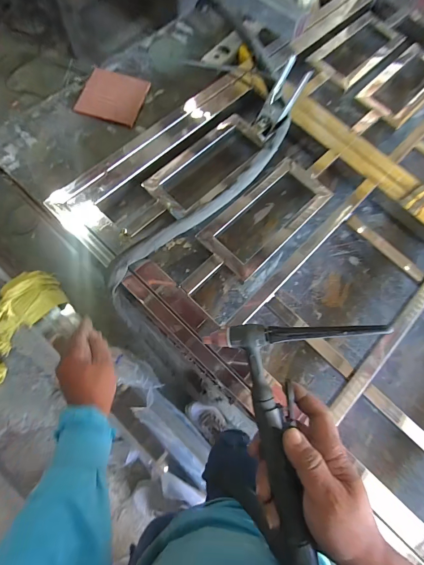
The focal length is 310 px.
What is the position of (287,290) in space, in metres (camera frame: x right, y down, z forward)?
(0.151, 0.016, 0.616)

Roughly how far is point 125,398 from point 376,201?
0.915 m

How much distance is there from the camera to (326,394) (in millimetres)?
556

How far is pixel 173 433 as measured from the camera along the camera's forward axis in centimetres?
99.5

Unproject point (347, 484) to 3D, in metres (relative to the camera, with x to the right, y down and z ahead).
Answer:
(0.116, 0.173, 0.264)

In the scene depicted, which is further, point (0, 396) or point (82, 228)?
point (0, 396)

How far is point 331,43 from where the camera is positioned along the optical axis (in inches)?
29.34

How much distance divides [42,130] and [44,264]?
2.653 ft

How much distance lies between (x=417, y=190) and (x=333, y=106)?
0.301 m

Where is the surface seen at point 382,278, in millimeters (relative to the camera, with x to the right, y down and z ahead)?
(347, -8, 627)

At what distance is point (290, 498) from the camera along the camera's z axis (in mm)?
280

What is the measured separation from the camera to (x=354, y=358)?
57.2 cm

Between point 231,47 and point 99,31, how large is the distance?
121.3 centimetres

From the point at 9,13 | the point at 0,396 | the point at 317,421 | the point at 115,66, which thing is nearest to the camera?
the point at 317,421

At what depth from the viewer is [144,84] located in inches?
28.73

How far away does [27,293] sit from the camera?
1.078 meters

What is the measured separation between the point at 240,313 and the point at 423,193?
0.465 metres

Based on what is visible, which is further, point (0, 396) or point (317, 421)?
point (0, 396)

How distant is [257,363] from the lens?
30.3cm

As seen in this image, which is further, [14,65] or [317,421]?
[14,65]

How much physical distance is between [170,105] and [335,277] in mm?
542

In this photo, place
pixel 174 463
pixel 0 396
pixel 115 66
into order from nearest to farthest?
pixel 115 66
pixel 174 463
pixel 0 396

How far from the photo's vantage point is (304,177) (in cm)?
63.5
